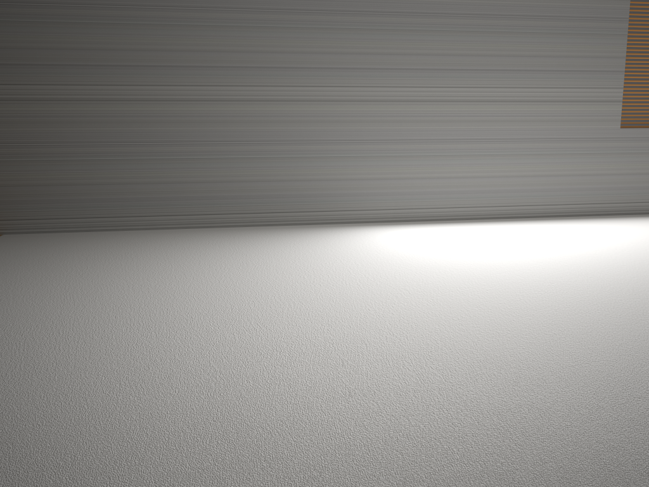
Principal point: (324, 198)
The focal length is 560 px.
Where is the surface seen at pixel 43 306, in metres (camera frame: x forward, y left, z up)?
(2.31, 1.16, -0.44)

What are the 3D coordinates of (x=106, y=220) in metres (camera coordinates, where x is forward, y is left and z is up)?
(3.75, 1.46, -0.15)

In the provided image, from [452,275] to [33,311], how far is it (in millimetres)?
1862

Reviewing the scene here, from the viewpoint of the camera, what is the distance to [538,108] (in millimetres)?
4092

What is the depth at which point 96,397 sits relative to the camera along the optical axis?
5.16ft

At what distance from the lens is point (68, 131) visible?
3.63 metres

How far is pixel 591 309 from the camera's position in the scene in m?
2.26

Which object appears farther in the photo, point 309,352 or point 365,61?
point 365,61

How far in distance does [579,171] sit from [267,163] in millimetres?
2340

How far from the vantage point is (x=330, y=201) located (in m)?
3.96

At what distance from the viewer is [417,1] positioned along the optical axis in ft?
12.6

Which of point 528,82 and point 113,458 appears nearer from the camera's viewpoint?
point 113,458

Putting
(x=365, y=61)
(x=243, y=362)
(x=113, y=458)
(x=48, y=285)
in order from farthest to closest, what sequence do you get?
(x=365, y=61) > (x=48, y=285) > (x=243, y=362) > (x=113, y=458)

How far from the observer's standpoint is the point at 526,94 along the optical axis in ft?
13.3

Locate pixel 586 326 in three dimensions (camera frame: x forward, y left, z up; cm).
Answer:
(209, -98, -48)

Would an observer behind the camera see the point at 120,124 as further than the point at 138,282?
Yes

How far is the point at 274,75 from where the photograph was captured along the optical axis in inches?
149

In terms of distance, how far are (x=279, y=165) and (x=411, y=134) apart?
97 centimetres

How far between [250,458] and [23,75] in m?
3.15

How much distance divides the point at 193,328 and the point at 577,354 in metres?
1.34

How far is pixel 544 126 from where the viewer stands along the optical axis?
4.12 m

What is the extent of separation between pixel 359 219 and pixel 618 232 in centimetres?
173

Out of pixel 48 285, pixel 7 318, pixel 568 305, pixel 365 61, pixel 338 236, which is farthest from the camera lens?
pixel 365 61
